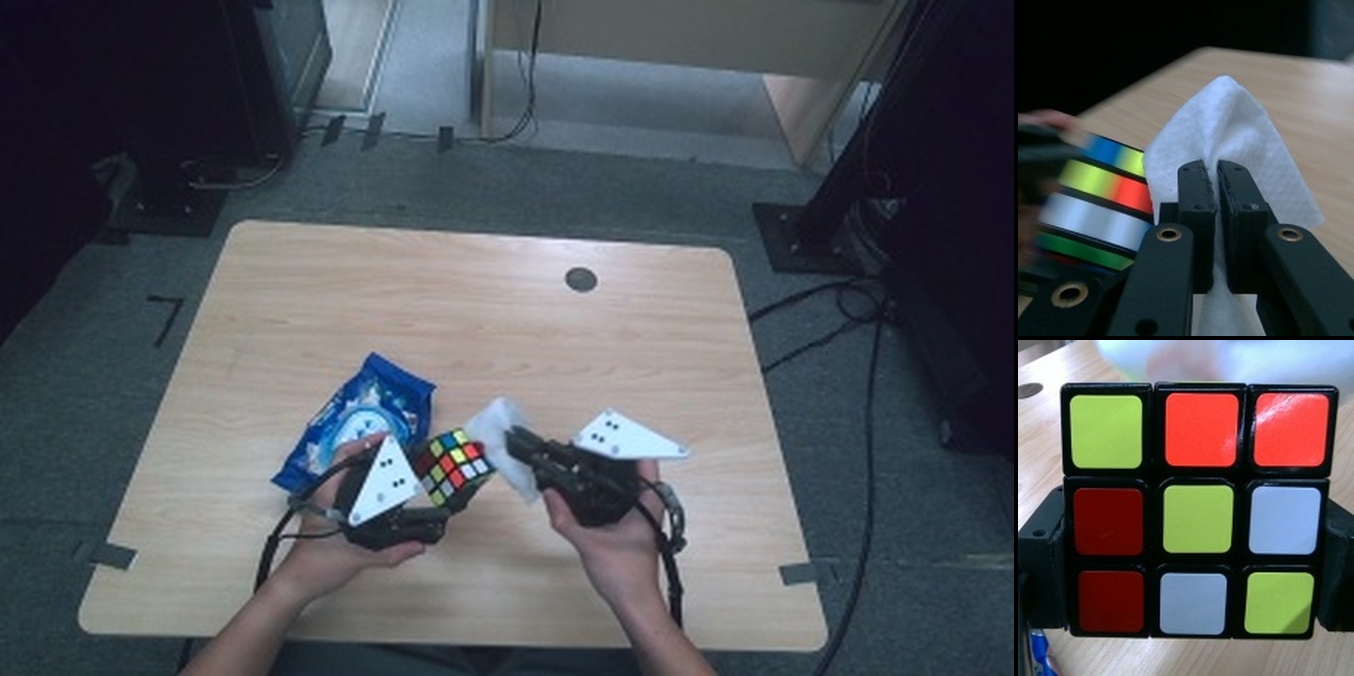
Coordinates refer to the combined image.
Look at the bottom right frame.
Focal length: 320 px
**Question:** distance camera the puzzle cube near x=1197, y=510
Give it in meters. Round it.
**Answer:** Approx. 0.08 meters

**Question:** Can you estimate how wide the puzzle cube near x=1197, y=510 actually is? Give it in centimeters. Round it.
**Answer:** Approx. 6 centimeters

